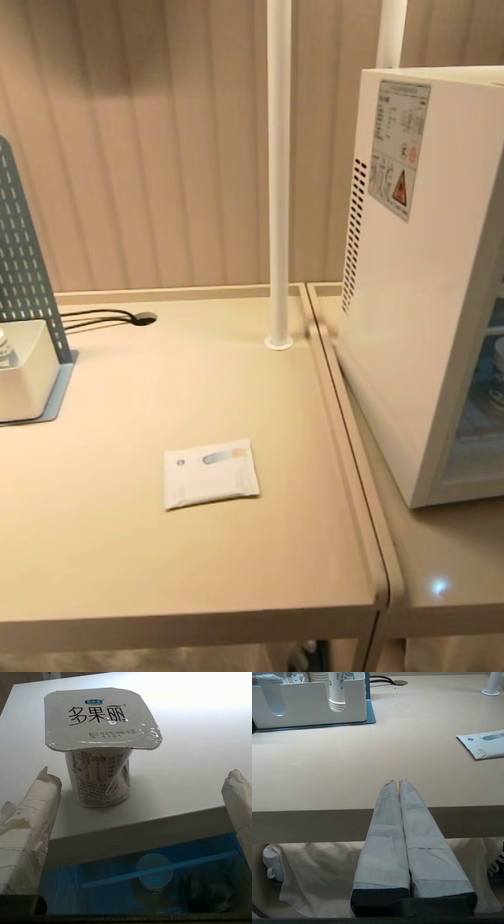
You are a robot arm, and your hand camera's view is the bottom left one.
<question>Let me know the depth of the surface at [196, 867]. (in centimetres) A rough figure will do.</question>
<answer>42 centimetres</answer>
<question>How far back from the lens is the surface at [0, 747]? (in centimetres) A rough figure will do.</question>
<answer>24 centimetres</answer>
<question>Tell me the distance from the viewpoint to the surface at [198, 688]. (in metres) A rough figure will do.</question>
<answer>0.32 metres</answer>
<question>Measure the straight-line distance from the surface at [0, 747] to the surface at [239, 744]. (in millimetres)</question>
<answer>248 millimetres</answer>
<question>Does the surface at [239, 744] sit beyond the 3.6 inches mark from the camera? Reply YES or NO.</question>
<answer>YES</answer>
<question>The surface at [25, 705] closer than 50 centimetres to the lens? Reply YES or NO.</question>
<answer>YES</answer>
